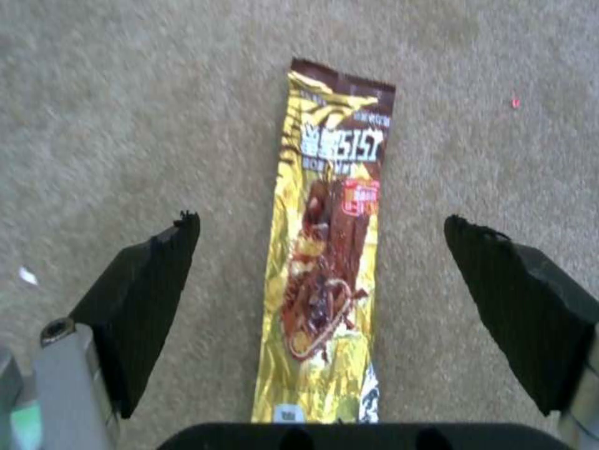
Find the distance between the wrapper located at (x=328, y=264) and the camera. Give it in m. ~0.191 metres
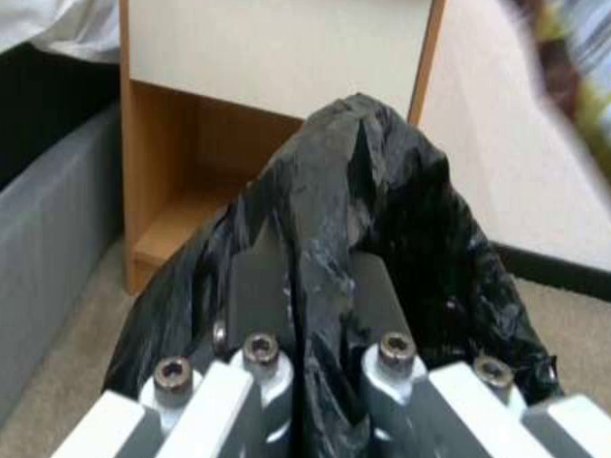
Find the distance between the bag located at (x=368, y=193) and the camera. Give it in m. ~0.142 metres
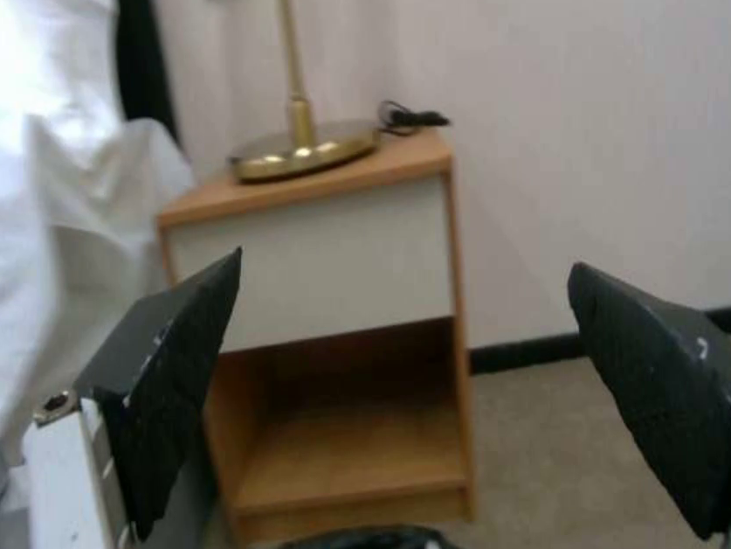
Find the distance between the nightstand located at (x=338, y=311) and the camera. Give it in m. ~0.589 metres
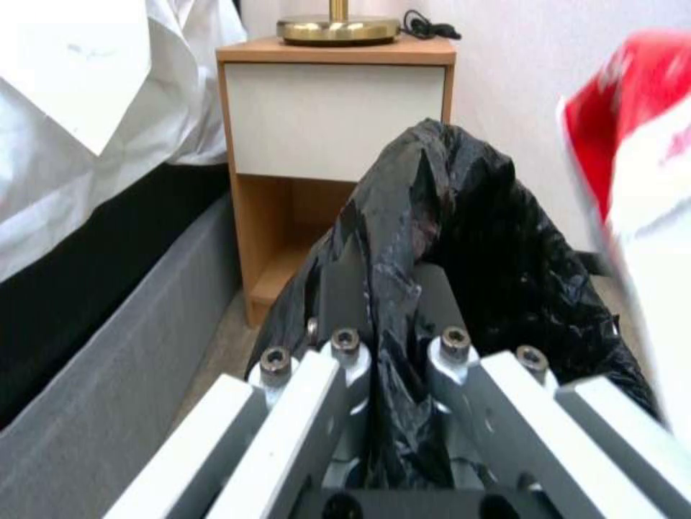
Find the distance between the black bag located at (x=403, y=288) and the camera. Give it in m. ~0.106 metres
